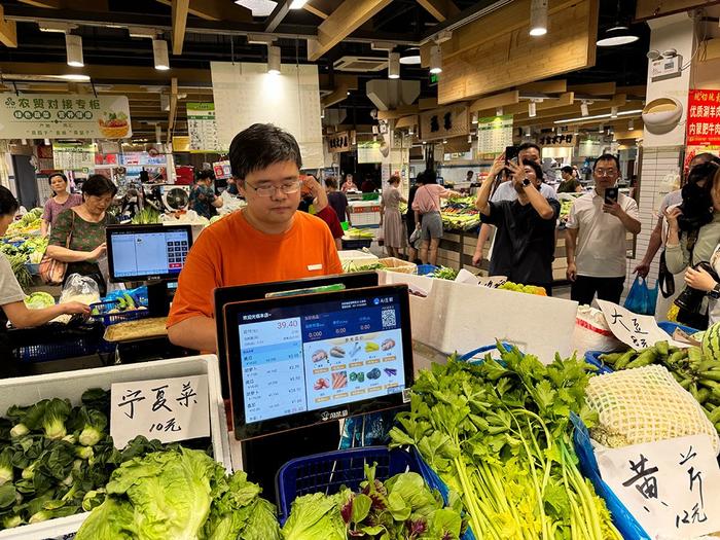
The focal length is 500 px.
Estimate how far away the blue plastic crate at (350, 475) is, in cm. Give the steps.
Opposite edges: (276, 505), (414, 455)
Real span ~ 38.5 cm
Span in pixels = sqrt((414 - 276)**2 + (505 - 455)**2) = 147 px
Depth = focal length * real span / span in pixels = 500 * 38.5 / 147 = 131.0 cm
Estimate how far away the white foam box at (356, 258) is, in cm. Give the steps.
Opposite edges: (340, 261), (378, 257)
Real span ~ 33.1 cm
Span in pixels = sqrt((378 - 340)**2 + (261 - 257)**2) = 38 px
Depth = focal length * real span / span in pixels = 500 * 33.1 / 38 = 435.5 cm
